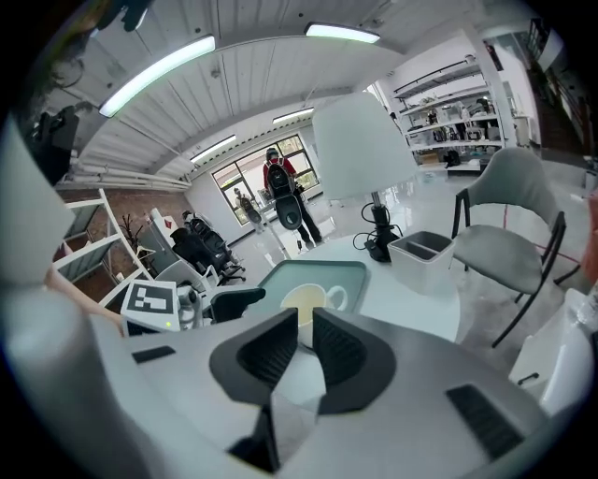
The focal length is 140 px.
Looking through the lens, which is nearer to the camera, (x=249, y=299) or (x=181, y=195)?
(x=249, y=299)

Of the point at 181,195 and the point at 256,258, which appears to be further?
the point at 181,195

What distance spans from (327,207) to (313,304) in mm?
3273

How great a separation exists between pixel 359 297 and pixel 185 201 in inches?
200.81

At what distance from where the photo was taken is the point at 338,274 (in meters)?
0.37

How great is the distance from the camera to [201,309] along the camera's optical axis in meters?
0.16

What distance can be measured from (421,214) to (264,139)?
460.3 cm

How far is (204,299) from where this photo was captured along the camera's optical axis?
0.596 feet

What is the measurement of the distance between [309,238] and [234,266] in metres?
1.36

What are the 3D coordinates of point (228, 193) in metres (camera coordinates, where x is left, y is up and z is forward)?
(2.327, 1.430, 4.036)

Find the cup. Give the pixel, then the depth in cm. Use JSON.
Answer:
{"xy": [304, 302], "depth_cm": 24.1}

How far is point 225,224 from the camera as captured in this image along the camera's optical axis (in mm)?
4171

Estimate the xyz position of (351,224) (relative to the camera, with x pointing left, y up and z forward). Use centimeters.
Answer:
(-75.3, 21.0, 209.1)

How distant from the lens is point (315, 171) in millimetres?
4464

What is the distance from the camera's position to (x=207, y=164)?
3616 mm

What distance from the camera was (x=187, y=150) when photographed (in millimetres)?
2227

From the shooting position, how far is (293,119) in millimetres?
3569

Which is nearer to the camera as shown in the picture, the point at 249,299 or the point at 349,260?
the point at 249,299
